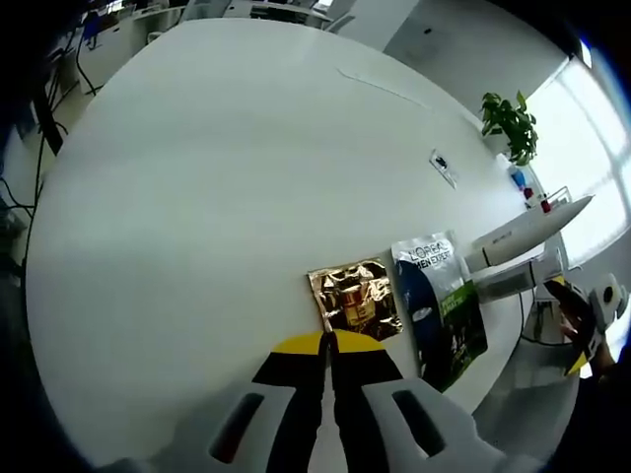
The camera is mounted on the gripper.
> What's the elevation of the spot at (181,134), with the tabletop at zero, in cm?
0.0 centimeters
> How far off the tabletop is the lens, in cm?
13.0 centimeters
